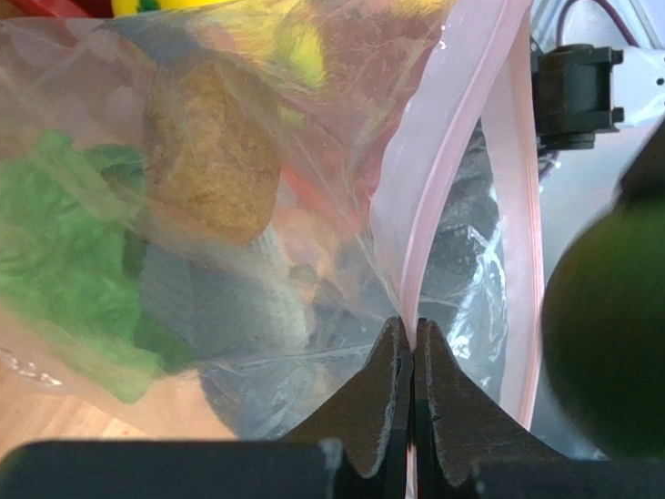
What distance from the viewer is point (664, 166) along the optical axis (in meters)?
0.09

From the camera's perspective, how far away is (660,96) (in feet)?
1.46

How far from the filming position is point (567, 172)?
0.68m

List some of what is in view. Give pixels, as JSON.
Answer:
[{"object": "green lettuce", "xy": [52, 254]}, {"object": "pinkish zipper", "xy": [448, 145]}, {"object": "orange-brown round fruit", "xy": [215, 151]}]

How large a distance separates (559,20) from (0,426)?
0.65 m

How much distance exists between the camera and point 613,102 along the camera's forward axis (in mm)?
464

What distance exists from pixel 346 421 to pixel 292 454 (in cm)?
5.2

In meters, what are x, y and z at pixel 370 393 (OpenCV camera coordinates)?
(0.006, 0.023, 0.094)

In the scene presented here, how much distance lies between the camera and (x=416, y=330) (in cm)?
13.1

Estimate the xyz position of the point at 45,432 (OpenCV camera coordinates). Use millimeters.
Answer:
(-178, 115, 395)

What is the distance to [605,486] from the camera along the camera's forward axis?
30 mm

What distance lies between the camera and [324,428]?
82 mm

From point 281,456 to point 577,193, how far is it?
0.73m

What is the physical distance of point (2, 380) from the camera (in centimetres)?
38.2

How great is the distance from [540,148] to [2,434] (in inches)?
18.52
